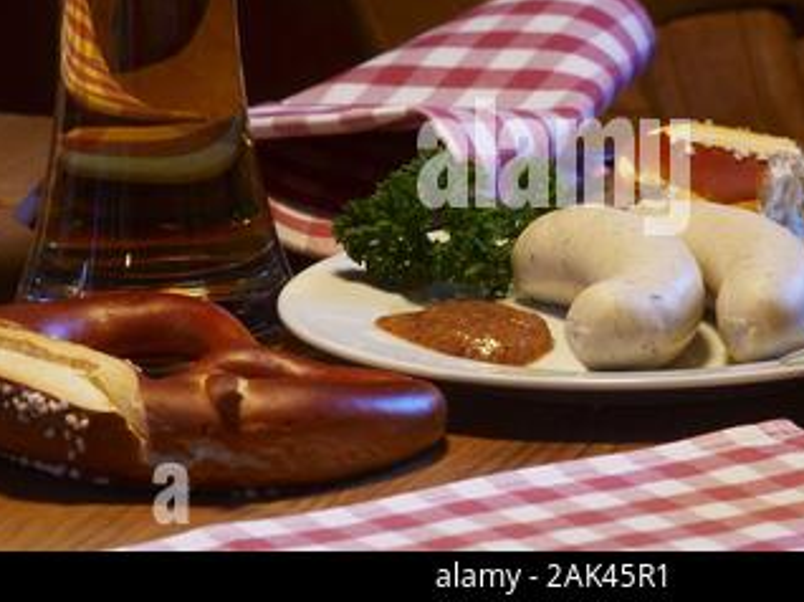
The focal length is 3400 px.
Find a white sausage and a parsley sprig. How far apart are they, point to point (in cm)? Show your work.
White sausage: at (613, 287), depth ≈ 123.3 cm
Parsley sprig: at (433, 236), depth ≈ 137.4 cm
Gap across the image ≈ 7.2 cm
Depth gap = 137.4 − 123.3 = 14.1 cm
Straight-line distance = √(gap across the image² + depth gap²) = √(7.2² + 14.1²) = 15.8 cm
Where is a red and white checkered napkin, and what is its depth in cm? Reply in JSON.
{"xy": [661, 507], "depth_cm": 112.2}
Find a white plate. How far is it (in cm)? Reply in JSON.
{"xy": [704, 365], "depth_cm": 124.7}
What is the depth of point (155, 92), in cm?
127.9
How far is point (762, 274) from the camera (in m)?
1.244
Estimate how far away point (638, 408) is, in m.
1.235
